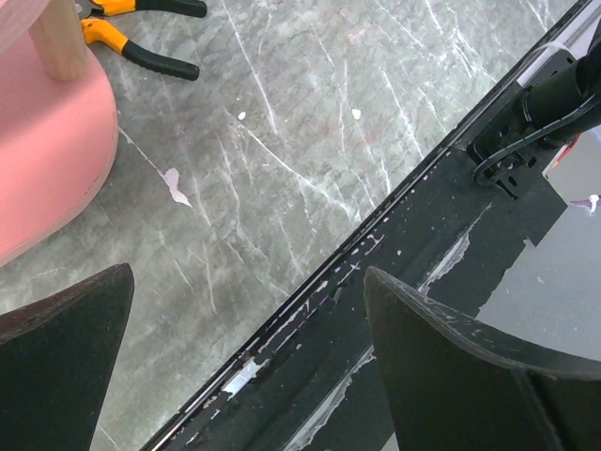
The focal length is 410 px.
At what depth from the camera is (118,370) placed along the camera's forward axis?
259 millimetres

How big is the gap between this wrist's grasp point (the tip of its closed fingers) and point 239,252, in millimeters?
160

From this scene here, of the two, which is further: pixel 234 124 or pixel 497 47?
pixel 497 47

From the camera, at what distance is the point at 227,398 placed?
0.277 metres

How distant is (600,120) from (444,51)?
0.502ft

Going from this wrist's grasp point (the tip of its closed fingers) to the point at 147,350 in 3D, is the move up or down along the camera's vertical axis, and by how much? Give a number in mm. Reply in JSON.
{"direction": "down", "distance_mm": 67}

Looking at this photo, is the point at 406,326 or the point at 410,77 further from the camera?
the point at 410,77

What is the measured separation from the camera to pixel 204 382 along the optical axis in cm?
27.6

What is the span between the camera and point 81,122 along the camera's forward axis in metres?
0.260

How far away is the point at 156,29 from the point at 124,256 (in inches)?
7.53

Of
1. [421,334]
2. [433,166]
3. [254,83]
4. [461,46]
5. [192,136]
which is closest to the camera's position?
[421,334]

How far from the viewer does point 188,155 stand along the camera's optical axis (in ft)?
1.017

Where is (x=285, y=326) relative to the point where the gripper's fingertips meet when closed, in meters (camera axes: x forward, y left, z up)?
(0.156, -0.008, -0.057)

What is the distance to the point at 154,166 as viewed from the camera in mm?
299

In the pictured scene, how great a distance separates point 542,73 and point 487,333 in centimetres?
47.4

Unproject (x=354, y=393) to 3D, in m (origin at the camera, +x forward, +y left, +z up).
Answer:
(0.306, -0.040, -0.126)

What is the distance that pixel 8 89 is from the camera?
0.250 metres

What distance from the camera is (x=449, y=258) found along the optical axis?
0.364 m

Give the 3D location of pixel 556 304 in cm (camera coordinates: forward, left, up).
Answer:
(39.2, -23.4, -7.3)

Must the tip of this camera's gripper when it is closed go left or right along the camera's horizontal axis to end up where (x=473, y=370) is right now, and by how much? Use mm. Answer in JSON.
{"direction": "right", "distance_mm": 51}

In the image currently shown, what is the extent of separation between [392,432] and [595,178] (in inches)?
13.63

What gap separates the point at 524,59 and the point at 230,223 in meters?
0.382

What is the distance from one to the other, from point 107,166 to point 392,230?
9.13 inches

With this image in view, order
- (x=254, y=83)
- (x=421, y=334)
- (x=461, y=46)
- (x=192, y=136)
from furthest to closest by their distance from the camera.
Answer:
(x=461, y=46) > (x=254, y=83) > (x=192, y=136) > (x=421, y=334)

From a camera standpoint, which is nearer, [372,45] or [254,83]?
[254,83]

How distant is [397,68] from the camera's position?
402mm

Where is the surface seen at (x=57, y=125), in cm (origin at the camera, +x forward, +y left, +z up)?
(25.5, 16.1, 6.7)
